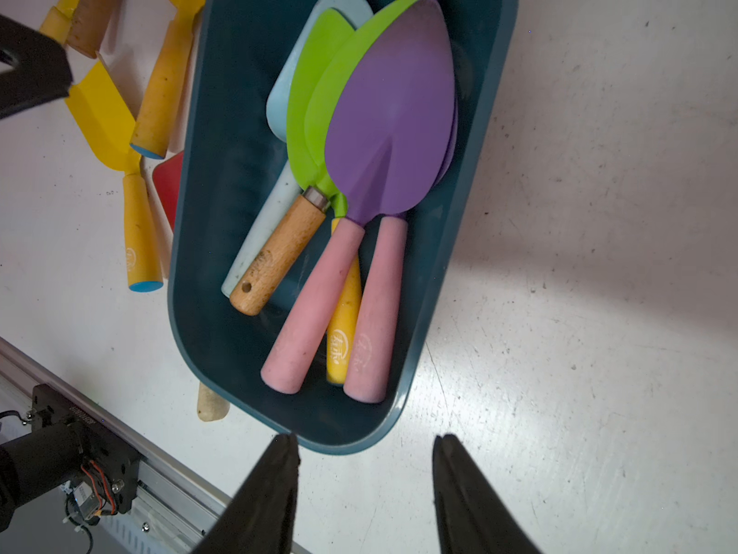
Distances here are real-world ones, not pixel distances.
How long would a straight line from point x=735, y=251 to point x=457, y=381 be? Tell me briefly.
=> Roughly 14.9 cm.
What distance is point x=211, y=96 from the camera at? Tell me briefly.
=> I'd estimate 18.9 cm.
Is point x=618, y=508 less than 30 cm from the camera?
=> yes
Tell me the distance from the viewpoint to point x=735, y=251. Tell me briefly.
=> It's 14.6 cm away.
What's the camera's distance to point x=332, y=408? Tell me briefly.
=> Close to 18.9 cm.
